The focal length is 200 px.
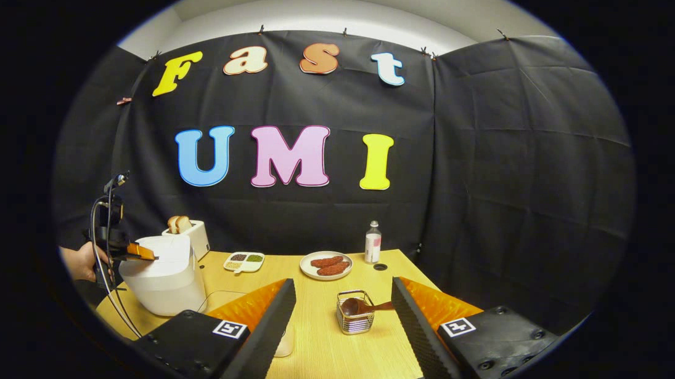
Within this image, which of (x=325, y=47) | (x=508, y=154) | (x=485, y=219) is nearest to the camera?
(x=508, y=154)

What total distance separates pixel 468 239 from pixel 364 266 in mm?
553

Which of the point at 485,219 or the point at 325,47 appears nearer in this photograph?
the point at 485,219

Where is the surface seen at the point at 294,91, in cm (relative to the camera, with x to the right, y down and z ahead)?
(-20.4, -52.6, 81.4)

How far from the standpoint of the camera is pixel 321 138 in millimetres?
872

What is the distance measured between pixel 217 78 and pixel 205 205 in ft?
2.322

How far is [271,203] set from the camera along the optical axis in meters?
0.846

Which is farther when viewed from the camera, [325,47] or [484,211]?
[325,47]

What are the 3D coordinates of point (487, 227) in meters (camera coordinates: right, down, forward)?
(0.695, 0.199, 0.705)

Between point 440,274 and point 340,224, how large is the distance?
653mm

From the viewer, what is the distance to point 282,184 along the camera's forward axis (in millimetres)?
850

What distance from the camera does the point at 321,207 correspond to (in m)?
0.905

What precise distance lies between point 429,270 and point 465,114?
1027 millimetres

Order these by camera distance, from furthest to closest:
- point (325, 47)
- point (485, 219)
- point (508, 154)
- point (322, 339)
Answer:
point (325, 47) > point (485, 219) > point (508, 154) > point (322, 339)

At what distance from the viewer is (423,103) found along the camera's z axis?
1.009 metres

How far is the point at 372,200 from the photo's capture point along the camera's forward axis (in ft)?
3.168

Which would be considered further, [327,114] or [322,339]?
[327,114]

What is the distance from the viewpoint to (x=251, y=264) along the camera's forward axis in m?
0.663

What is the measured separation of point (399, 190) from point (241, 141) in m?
0.820

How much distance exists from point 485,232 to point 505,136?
0.523 metres

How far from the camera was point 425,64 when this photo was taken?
1.005m

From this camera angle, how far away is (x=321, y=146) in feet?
2.875

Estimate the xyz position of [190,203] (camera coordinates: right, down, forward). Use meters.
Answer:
(-0.691, 0.072, 0.740)
